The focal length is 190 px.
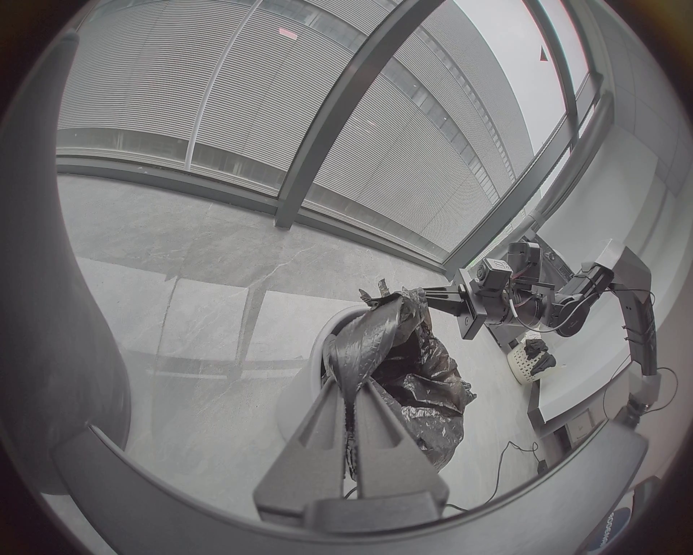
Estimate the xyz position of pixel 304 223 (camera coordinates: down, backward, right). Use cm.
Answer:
(-24.4, -81.2, -19.6)

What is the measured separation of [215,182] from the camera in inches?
22.88

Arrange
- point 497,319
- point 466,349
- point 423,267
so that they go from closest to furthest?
point 497,319 → point 466,349 → point 423,267

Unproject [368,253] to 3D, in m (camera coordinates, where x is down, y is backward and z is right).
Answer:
(-0.127, -0.975, 0.104)

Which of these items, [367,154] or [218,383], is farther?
[367,154]

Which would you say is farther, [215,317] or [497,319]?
[215,317]

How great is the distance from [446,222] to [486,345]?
89.5 centimetres

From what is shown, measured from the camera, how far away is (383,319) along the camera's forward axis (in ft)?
0.297

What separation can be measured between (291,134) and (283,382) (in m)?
0.772

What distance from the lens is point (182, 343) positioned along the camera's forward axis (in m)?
0.266

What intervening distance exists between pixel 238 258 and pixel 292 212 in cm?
28.7

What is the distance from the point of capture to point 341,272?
0.725 metres

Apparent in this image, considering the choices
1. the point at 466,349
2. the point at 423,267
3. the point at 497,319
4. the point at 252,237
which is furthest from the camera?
the point at 423,267

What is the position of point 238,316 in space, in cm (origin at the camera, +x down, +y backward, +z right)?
(8.6, -38.0, -24.8)

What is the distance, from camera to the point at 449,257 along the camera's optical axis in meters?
1.474

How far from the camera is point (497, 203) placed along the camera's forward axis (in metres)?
1.149

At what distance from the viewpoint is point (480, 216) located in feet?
3.977

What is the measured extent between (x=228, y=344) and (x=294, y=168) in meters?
0.613

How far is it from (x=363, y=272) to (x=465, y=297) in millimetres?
593

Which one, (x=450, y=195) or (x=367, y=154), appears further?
(x=450, y=195)

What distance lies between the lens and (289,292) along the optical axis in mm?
515

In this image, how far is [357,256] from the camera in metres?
0.893

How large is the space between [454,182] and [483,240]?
25.49 inches
